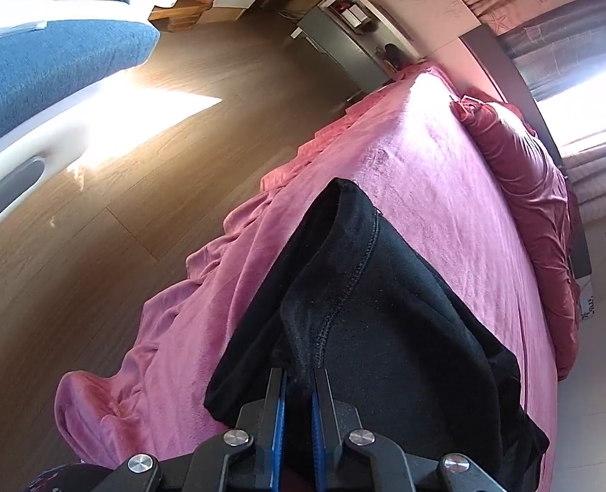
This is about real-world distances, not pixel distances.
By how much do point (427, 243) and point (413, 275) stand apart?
0.131m

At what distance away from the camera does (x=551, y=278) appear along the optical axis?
3.474 feet

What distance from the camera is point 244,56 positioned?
1.076 meters

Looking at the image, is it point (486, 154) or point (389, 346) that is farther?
point (486, 154)

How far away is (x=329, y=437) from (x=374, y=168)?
12.69 inches

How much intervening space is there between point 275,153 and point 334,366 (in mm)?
879

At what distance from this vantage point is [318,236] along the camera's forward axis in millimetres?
211

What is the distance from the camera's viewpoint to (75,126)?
377 millimetres

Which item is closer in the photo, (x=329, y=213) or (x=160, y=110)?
(x=329, y=213)

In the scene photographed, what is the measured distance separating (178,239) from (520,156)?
1.170m

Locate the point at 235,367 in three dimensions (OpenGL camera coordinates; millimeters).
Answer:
(-33, -58, -140)

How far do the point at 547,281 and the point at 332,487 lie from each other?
1.495 metres

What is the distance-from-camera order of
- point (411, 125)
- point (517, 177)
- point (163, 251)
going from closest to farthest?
point (411, 125), point (163, 251), point (517, 177)

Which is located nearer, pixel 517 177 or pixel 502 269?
pixel 502 269

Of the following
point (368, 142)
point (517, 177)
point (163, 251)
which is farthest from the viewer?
point (517, 177)

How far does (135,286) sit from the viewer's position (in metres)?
0.541

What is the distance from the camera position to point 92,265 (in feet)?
1.630

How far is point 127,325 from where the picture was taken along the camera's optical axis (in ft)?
1.647

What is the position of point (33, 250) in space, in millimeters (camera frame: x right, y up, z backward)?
(-508, 17, -422)

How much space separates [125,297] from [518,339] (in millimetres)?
798

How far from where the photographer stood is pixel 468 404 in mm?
201

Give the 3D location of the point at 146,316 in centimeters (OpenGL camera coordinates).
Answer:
(-21.8, -9.3, -38.3)

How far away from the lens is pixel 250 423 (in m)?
0.079
